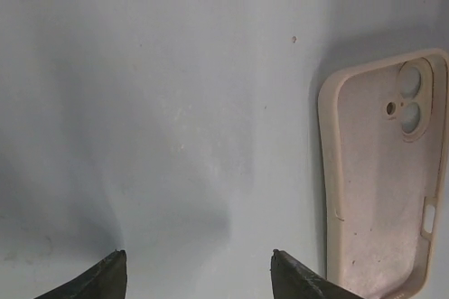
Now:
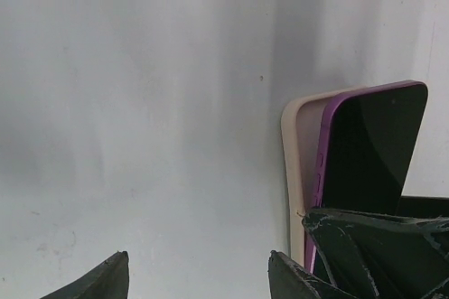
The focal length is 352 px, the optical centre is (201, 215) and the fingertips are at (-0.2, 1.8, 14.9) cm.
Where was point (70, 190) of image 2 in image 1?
[41, 187]
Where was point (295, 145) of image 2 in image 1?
[337, 131]
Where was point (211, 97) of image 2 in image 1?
[227, 65]
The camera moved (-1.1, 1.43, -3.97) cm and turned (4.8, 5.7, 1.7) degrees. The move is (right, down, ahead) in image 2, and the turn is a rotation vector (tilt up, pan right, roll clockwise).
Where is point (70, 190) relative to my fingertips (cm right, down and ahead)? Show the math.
Match in image 1: (41, 187)
Lens distortion: small
Corrected for the turn = (41, 187) rotated by (-4.8, -5.7, -1.7) degrees = (-3, 221)
Shift in x = -3 - 70 = -73 px
Pixels from centre = -3 - 201 = -204 px
Depth = (focal length * move right - pixels from centre * move ahead) / shift = (352 * (-1.1) - (-204) * (-3.97)) / (-73) = (-387.2 - 809.88) / (-73) = -1197.08 / (-73) = 16.4 cm
Right of the camera = (x - centre x) * depth / focal length = (70 - 201) * 16.4 / 352 = -6.1 cm
Down from the camera = (y - centre y) * depth / focal length = (190 - 215) * 16.4 / 352 = -1.2 cm
Offset = (right, down, depth) - fingertips = (-6.1, -1.2, 16.4) - (-0.2, 1.8, 14.9) = (-5.9, -3.0, 1.5) cm
Is that point where the fingertips would close? no
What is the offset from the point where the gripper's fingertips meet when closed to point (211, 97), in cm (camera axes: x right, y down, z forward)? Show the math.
Match in image 1: (227, 65)
Lens distortion: small
Corrected for the turn = (227, 65) rotated by (-4.8, -5.7, -1.7) degrees = (188, 99)
Shift in x = 188 - 211 = -23 px
Pixels from centre = 188 - 201 = -13 px
Depth = (focal length * move right - pixels from centre * move ahead) / shift = (352 * (-1.1) - (-13) * (-3.97)) / (-23) = (-387.2 - 51.61) / (-23) = -438.81 / (-23) = 19.1 cm
Right of the camera = (x - centre x) * depth / focal length = (211 - 201) * 19.1 / 352 = 0.5 cm
Down from the camera = (y - centre y) * depth / focal length = (97 - 215) * 19.1 / 352 = -6.4 cm
Offset = (right, down, depth) - fingertips = (0.5, -6.4, 19.1) - (-0.2, 1.8, 14.9) = (0.7, -8.2, 4.2) cm
Is that point where the fingertips would close? no
